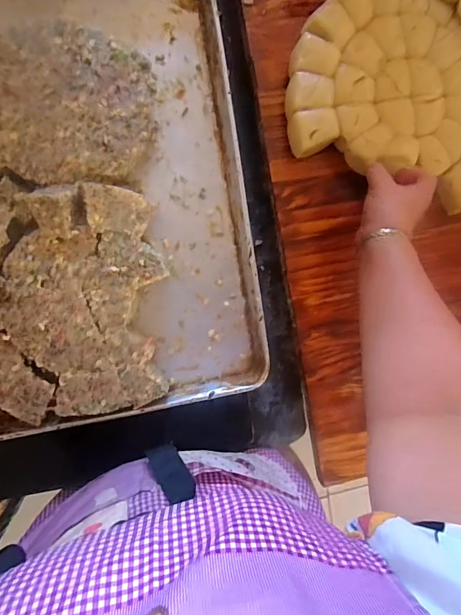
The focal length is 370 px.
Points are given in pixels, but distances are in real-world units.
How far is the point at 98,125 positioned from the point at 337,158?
12.89 inches

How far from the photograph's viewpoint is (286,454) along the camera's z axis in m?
0.65

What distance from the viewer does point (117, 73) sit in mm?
484

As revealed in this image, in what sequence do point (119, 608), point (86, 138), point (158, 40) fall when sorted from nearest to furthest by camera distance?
point (119, 608)
point (86, 138)
point (158, 40)

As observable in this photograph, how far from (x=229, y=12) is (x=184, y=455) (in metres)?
0.63

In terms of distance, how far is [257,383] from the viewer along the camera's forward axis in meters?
0.53

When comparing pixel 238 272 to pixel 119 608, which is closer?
pixel 119 608

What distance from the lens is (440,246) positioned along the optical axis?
0.58 meters

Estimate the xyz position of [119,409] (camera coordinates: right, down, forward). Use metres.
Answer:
(-0.146, 0.136, 0.506)

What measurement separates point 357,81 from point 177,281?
1.201 feet

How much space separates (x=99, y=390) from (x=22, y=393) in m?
0.10

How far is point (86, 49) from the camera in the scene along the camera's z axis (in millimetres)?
476

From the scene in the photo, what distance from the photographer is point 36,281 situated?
0.49 metres

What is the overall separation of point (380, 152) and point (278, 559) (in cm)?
46.9

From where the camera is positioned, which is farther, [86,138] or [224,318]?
[224,318]

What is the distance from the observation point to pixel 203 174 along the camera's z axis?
551mm

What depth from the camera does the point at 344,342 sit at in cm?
54.5

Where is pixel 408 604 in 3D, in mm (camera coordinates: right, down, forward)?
(89, 148, 183)

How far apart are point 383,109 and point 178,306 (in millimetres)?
396

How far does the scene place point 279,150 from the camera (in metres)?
0.53

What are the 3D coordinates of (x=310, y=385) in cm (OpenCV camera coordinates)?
(12.0, 11.6, 55.2)

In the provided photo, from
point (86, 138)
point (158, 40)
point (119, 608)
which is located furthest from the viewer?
point (158, 40)

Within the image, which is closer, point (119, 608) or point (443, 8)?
point (119, 608)
